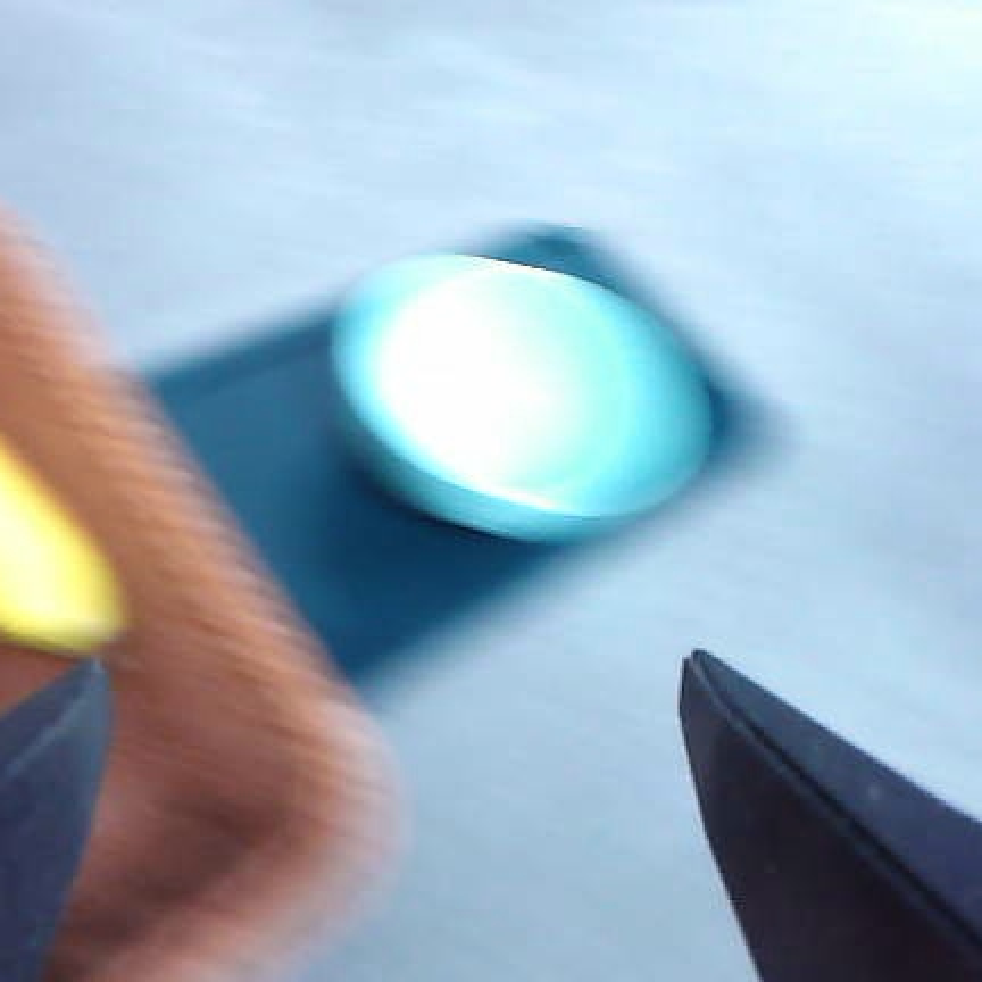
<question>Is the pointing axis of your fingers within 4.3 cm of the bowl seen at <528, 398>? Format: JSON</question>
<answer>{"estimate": false}</answer>
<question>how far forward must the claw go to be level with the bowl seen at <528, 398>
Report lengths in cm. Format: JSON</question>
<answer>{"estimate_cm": 30}</answer>
